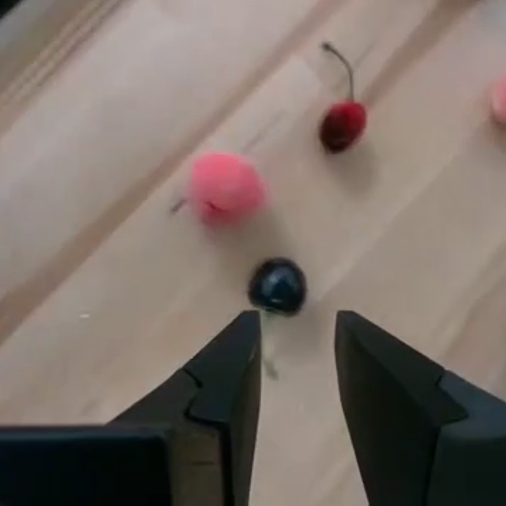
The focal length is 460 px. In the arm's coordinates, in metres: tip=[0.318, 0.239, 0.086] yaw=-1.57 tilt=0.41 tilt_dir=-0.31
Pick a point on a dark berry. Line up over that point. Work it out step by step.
Dark berry: pixel (278, 285)
Where the gripper would land: (259, 306)
Gap right in the picture ~ 0.006 m
Gap up in the picture ~ 0.010 m
Picture right, in the arm's axes = (cos(yaw), sin(yaw)) = (cos(-1.57), sin(-1.57)) = (0.001, -1.000)
Picture up, in the arm's axes = (-sin(yaw), cos(yaw)) = (1.000, 0.001)
Move = gap right * picture right + gap up * picture up = 0.006 * (0.001, -1.000) + 0.010 * (1.000, 0.001) = (0.010, -0.006) m
Goal = tip + move = (0.318, 0.239) + (0.010, -0.006) = (0.328, 0.233) m
Length of the move = sqrt(0.010**2 + (-0.006)**2) = 0.012 m
Lined up before the move (within 0.02 m)? 0.012 < 0.02, so yes
